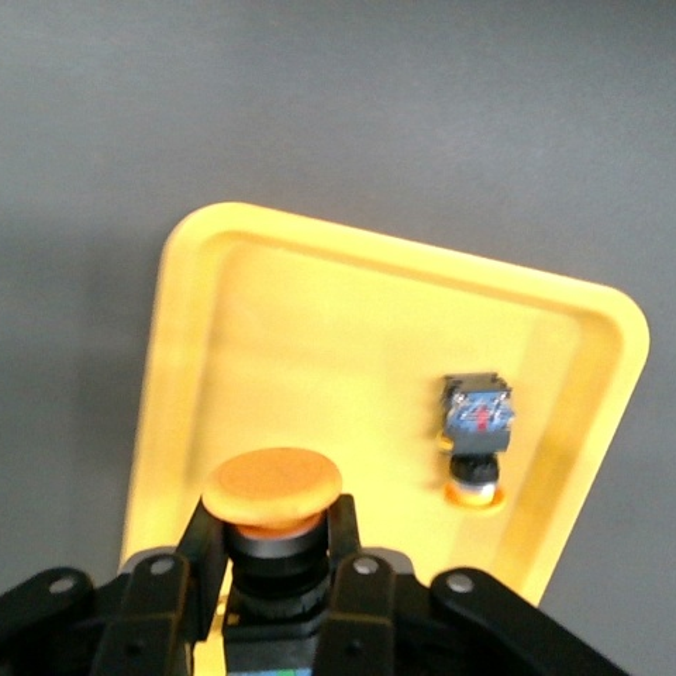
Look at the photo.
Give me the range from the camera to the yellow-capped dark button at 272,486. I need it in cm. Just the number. 14.6
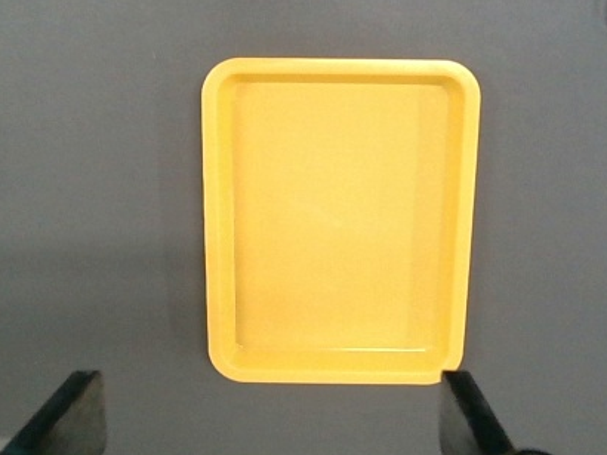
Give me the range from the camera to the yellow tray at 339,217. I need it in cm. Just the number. 59.5
